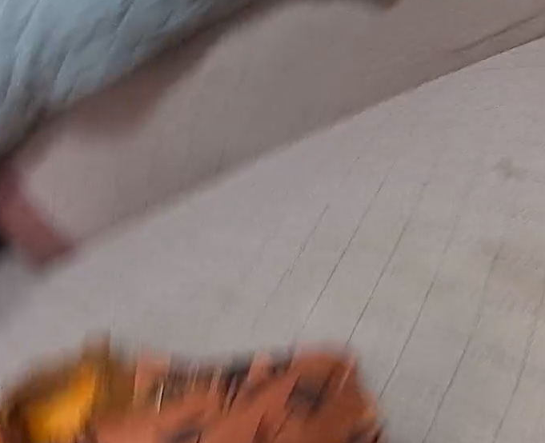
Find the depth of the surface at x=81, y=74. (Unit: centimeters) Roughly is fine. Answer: 42 cm.
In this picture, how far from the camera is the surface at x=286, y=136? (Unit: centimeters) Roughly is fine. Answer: 50 cm.
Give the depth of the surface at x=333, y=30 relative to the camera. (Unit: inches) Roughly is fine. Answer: 18 in.
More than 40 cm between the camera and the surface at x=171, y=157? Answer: Yes.
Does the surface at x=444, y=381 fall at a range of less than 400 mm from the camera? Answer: Yes.
